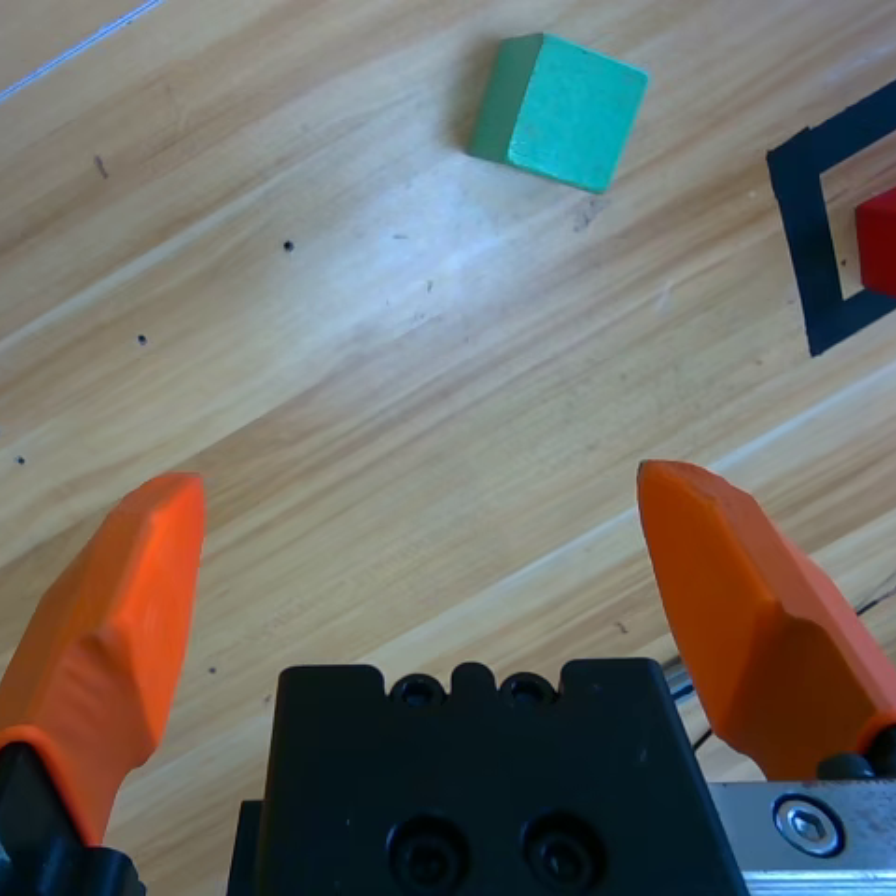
1. Tell me the width of the green cube at <562, 101> in the real world.
1) 3.5 cm
2) 5.3 cm
3) 1.6 cm
4) 2.4 cm
2
2. Estimate how far from the lens the green cube at <562, 101> is.
1) 23.6 cm
2) 15.9 cm
1
